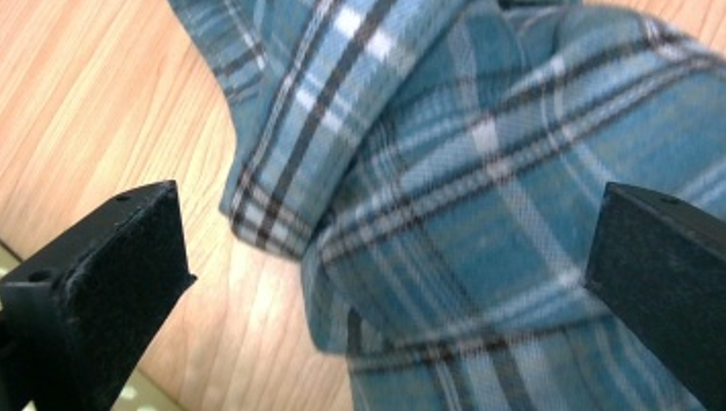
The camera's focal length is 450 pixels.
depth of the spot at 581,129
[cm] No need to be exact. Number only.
10
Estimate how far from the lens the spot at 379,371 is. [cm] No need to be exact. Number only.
13
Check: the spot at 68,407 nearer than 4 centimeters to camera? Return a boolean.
false
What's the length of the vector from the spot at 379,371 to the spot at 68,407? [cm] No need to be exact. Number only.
8
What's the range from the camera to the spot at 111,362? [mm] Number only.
71
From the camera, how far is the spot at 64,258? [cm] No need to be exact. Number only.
7
